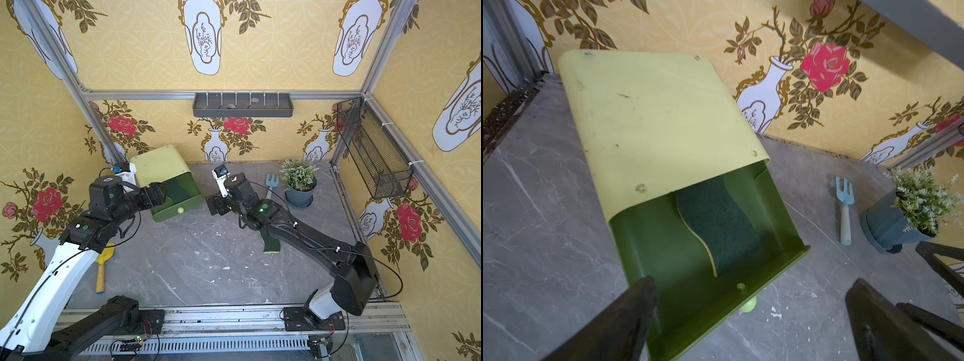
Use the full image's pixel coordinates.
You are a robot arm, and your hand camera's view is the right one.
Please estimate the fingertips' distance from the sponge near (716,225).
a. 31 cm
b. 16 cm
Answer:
b.
